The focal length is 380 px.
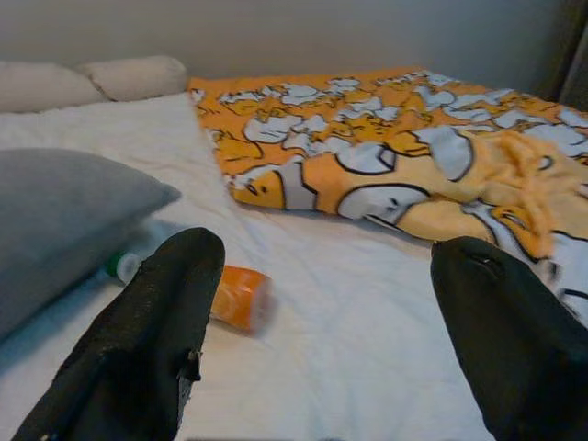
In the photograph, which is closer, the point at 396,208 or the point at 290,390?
the point at 290,390

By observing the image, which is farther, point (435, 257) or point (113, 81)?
point (113, 81)

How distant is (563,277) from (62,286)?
0.49 meters

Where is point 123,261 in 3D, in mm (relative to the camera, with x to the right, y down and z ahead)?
(-185, 41, 401)

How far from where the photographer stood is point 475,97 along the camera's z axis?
1005 millimetres

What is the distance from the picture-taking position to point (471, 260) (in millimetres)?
83

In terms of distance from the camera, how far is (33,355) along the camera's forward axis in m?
0.35

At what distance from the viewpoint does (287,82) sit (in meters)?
1.18

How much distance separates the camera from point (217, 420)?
11.73 inches

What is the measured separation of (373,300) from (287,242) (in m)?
0.14

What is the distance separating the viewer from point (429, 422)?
300mm

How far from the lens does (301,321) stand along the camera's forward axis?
1.232 ft

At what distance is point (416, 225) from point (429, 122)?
0.47m

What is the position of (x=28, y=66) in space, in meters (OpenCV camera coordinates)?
(-0.750, -0.438, 1.046)

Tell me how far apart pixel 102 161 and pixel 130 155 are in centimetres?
33.3

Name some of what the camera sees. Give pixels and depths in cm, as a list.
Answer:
- orange-labelled plastic bottle (237, 296): 34.1 cm

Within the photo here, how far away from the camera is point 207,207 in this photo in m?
0.56

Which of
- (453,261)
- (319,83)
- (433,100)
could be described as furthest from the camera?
(319,83)
